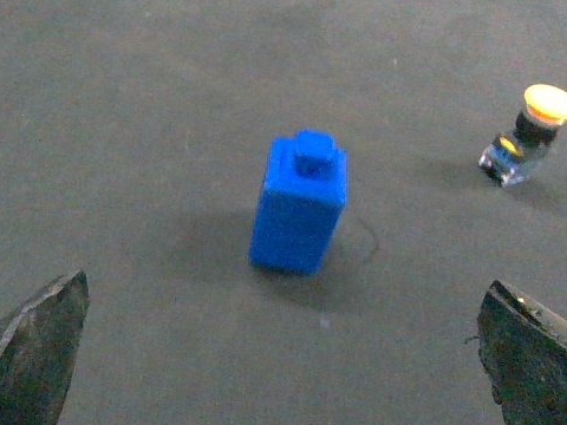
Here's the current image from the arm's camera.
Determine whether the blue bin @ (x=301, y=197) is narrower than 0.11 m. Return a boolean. True
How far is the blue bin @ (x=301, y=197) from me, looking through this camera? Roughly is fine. 27 cm
